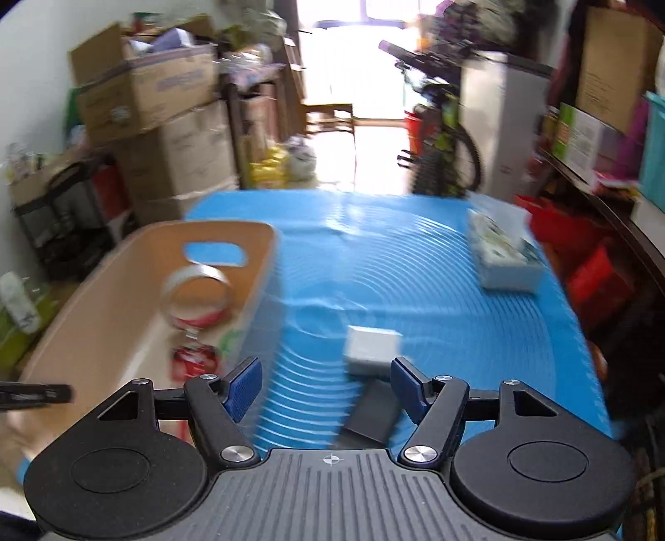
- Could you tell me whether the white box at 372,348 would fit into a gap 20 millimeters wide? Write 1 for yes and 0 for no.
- 0
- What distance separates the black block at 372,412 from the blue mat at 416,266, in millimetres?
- around 238 millimeters
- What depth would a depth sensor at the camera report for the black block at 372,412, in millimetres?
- around 249 millimeters
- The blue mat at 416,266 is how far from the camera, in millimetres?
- around 425 millimeters
